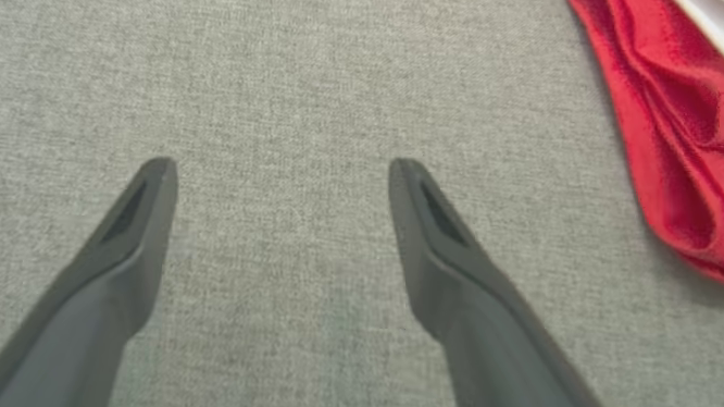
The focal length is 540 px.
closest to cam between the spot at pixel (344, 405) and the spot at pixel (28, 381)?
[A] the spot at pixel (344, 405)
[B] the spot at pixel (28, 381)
[B] the spot at pixel (28, 381)
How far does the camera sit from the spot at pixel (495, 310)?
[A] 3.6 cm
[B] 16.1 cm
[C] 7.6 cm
[C] 7.6 cm
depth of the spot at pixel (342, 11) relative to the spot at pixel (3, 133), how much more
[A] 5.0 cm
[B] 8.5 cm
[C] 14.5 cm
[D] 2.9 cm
[A] 5.0 cm
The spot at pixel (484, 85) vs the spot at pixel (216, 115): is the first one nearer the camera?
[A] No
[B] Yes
[A] No
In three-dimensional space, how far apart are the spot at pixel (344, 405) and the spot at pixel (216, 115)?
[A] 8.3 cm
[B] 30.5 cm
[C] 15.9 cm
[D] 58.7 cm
[A] 8.3 cm
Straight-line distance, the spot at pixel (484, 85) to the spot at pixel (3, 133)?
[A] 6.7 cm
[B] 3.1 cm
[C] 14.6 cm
[C] 14.6 cm
